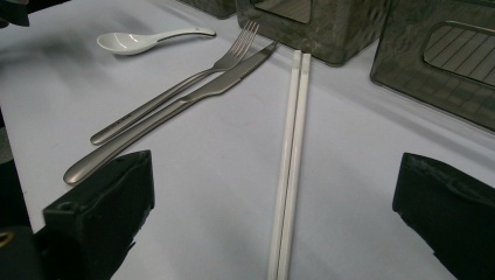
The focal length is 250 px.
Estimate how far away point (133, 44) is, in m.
0.300
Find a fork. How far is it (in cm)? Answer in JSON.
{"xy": [231, 58], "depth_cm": 26.3}
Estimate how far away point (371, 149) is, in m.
0.172
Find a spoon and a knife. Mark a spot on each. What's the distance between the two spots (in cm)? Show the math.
Spoon: at (126, 43), depth ≈ 30.0 cm
Knife: at (229, 78), depth ≈ 23.9 cm
Gap in the image plane ≈ 13.9 cm
Depth gap = 30.0 − 23.9 = 6.1 cm
Total distance = √(gap in the image plane² + depth gap²) = √(13.9² + 6.1²) = 15.2 cm
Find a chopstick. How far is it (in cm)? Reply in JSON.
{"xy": [280, 247], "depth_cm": 13.6}
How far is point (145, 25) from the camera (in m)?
0.359
